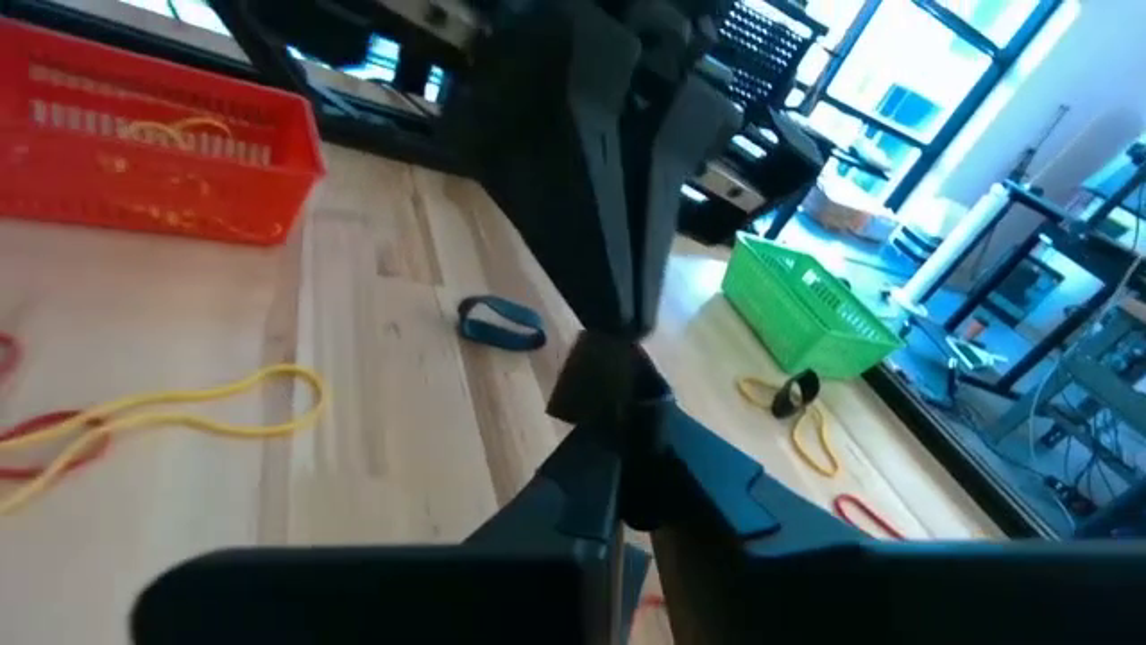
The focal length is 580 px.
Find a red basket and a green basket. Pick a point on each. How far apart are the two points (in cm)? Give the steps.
Red basket: pixel (153, 146), depth ≈ 28.0 cm
Green basket: pixel (821, 332), depth ≈ 46.5 cm
Offset in the image plane ≈ 41.1 cm
Depth offset = 46.5 − 28.0 = 18.5 cm
Total distance = √(offset in the image plane² + depth offset²) = √(41.1² + 18.5²) = 45.1 cm
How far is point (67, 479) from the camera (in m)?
0.199
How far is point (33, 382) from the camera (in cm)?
22.0
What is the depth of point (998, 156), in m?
3.884
